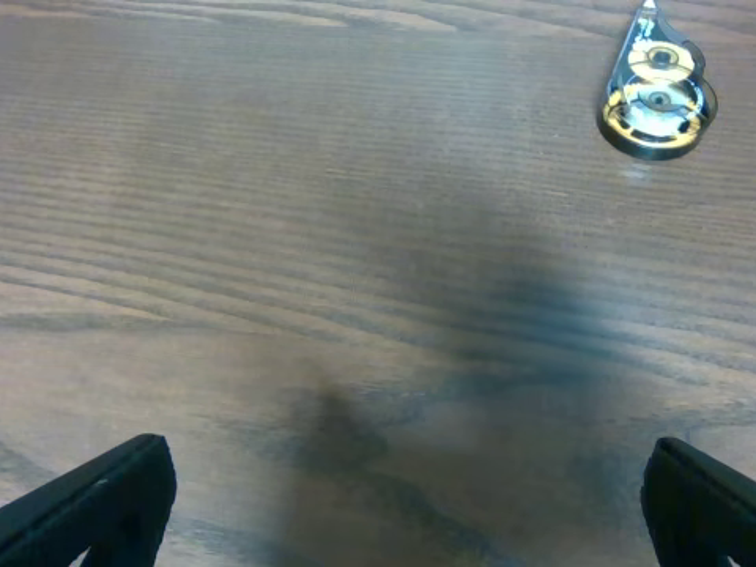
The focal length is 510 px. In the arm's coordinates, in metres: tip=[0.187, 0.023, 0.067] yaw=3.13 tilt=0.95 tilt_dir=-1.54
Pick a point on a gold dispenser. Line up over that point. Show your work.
Gold dispenser: at (657, 104)
Where the gripper would land: (417, 505)
Offset right in the image ≈ 0.106 m
Offset up in the image ≈ 0.159 m
Image right, in the arm's axes = (cos(yaw), sin(yaw)) = (cos(3.13), sin(3.13)) = (-1.000, 0.012)
Image up, in the arm's axes = (-sin(yaw), cos(yaw)) = (-0.012, -1.000)
Move = offset right × image right + offset up × image up = 0.106 × (-1.000, 0.012) + 0.159 × (-0.012, -1.000) = (-0.108, -0.158) m
New position = tip + move = (0.187, 0.023) + (-0.108, -0.158) = (0.079, -0.135) m
Length of the move = √((-0.108)² + (-0.158)²) = 0.191 m
Lined up already (within 0.02 m)? 0.191 ≥ 0.02, so no
